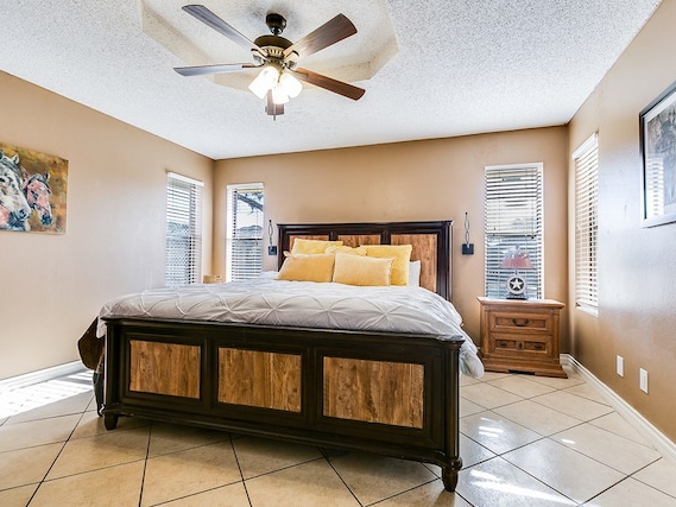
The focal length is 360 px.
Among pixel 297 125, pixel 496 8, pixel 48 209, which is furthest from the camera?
pixel 297 125

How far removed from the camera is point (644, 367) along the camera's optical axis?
2203 millimetres

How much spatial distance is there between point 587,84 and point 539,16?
123cm

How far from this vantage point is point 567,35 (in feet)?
7.74

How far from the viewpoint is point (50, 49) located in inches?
109

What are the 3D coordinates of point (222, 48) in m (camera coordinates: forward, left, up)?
(2.88, 0.90, 1.63)

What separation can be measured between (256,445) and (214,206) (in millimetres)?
4078

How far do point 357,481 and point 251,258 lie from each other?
3967 millimetres

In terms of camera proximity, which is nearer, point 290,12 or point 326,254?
point 290,12

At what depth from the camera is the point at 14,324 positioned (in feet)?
10.5

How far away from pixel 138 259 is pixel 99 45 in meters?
2.37

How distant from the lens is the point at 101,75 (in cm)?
312

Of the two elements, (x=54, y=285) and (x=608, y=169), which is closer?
(x=608, y=169)

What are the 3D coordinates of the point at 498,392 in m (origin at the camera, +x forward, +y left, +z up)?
(3.01, -1.38, -1.20)

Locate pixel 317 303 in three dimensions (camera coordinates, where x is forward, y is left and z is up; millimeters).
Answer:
(2020, 110, -281)

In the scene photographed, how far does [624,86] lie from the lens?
2521 mm

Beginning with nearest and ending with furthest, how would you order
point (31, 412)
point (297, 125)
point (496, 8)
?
point (496, 8), point (31, 412), point (297, 125)

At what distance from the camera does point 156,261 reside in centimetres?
460

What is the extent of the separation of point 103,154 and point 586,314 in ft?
16.9

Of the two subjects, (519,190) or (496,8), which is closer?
(496,8)

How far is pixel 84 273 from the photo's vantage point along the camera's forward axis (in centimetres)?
377

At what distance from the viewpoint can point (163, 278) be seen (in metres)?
4.71

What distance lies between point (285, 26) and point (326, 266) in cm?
208
